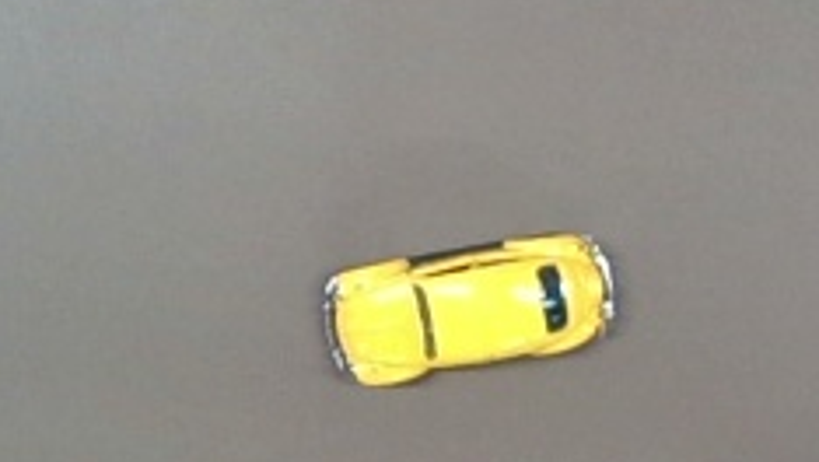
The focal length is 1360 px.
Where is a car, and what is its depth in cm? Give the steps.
Pixel: (470, 313)
Edge pixels: (331, 335), (610, 281)
Span in the image = sqrt((610 - 331)**2 + (335 - 281)**2) = 284 px
Physical span ~ 11.0 cm
Distance from the camera = focal length * physical span / span in the image = 1360 * 11.0 / 284 = 52.7 cm
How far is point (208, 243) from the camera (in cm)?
54.0
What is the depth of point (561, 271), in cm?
51.9
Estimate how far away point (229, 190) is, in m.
0.538
